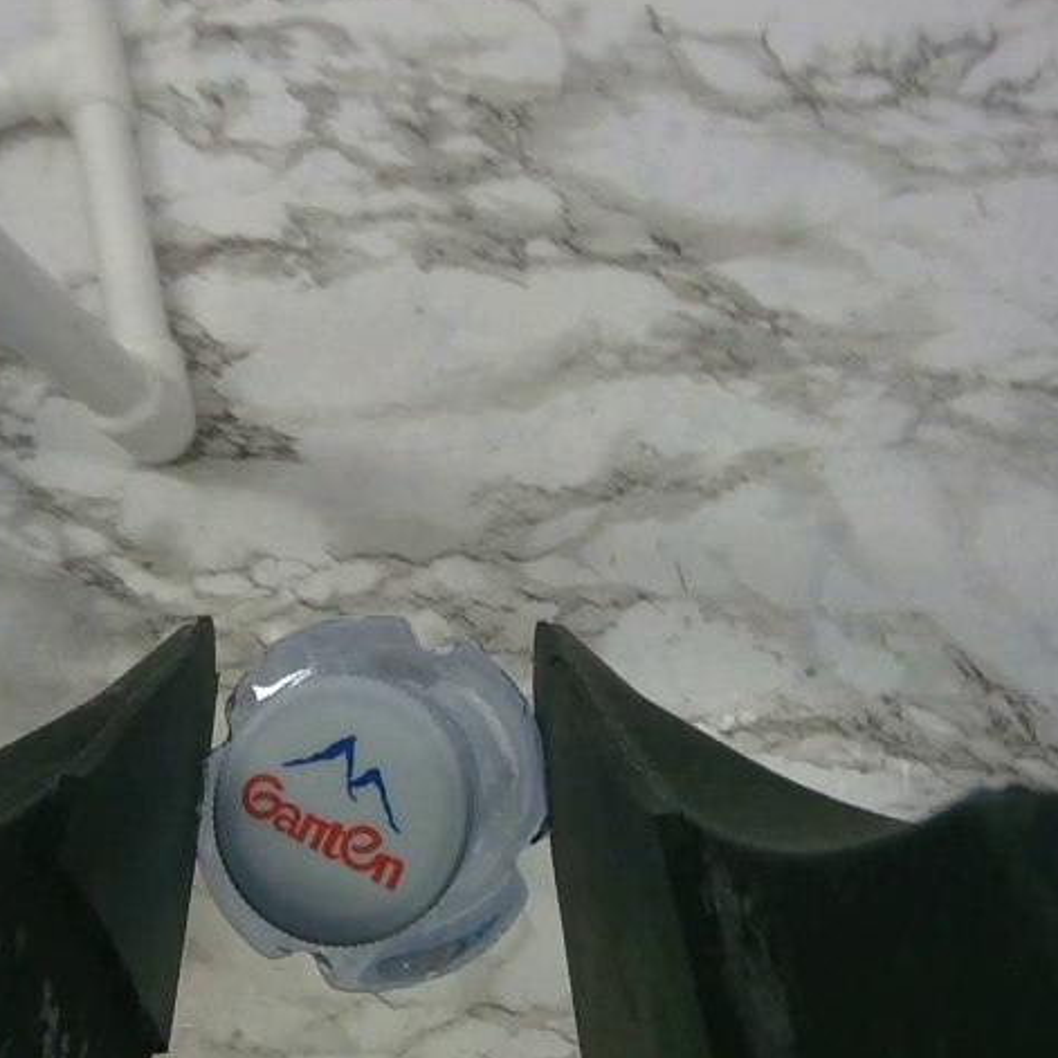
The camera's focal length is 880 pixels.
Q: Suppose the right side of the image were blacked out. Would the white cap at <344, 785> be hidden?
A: no
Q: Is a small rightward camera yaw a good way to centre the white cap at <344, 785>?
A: no
